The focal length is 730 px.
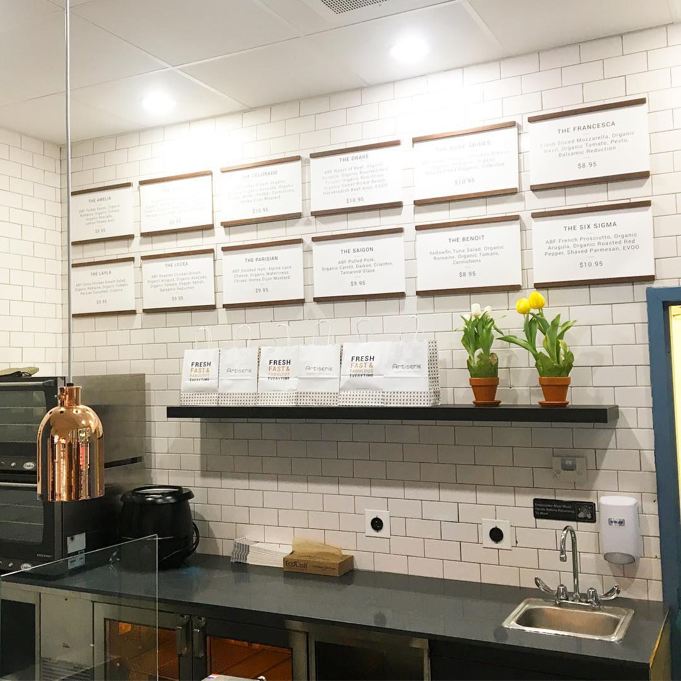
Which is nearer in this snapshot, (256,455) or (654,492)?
(654,492)

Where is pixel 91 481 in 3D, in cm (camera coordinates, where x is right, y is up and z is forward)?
(-50, -28, 147)

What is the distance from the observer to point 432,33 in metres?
2.80

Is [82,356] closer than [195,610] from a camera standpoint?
No

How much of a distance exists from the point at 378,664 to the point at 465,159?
2.03 meters

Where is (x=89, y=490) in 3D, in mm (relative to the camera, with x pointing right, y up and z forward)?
(-501, -301, 1469)

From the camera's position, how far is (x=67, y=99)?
161 centimetres

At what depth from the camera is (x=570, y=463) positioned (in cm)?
286

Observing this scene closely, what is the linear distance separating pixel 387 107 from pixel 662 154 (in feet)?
3.86

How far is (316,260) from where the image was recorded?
11.2ft

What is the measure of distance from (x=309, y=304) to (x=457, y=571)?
1.35 m

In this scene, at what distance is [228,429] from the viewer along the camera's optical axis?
3.58 meters

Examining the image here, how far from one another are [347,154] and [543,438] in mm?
1521

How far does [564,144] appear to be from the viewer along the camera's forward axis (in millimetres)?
2920

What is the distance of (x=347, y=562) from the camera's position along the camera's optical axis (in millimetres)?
3215

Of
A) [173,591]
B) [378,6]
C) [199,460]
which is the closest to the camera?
[378,6]

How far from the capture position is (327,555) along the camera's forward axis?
3199 millimetres

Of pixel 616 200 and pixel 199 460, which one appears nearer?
pixel 616 200

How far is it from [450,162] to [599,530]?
1.61 meters

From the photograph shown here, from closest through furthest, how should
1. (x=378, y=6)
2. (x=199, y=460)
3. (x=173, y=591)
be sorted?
(x=378, y=6) < (x=173, y=591) < (x=199, y=460)

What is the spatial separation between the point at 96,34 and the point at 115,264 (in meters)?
1.40

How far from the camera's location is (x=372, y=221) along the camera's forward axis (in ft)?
10.8

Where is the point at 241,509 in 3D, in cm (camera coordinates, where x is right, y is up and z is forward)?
(-48, -81, 353)
